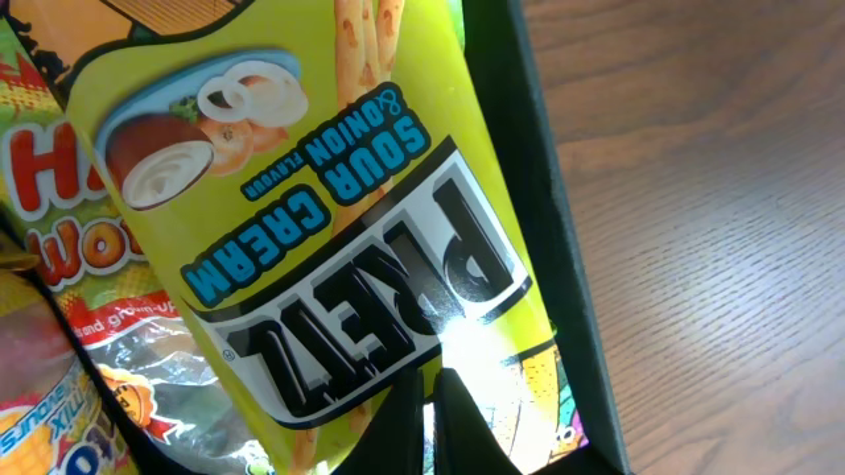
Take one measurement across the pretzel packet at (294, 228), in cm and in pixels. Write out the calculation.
Actual size ≈ 7.3 cm
Opposite edges: (156, 270), (498, 168)
Size in the image = sqrt((498 - 156)^2 + (270 - 168)^2) = 357 px
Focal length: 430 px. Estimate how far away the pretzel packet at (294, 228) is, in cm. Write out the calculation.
Depth = focal length * actual size / size in the image = 430 * 7.3 / 357 = 8.8 cm
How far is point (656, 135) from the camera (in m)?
0.21
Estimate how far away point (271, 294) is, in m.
0.09
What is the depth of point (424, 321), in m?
0.09
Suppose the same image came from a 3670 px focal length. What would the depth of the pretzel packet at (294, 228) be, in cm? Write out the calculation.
Depth = focal length * actual size / size in the image = 3670 * 7.3 / 357 = 75.0 cm
